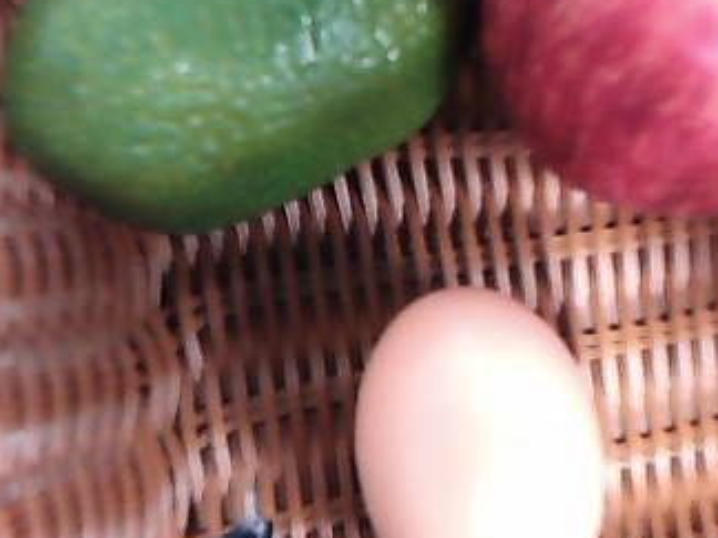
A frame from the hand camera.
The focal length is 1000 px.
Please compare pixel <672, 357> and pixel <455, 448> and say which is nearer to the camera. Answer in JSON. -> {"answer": "pixel <455, 448>"}
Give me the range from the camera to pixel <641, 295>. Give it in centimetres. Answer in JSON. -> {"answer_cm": 20.3}
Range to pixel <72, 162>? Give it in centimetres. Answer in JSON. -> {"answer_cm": 16.9}
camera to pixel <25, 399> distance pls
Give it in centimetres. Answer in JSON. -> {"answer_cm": 17.6}
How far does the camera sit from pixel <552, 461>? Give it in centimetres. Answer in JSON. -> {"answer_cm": 16.7}
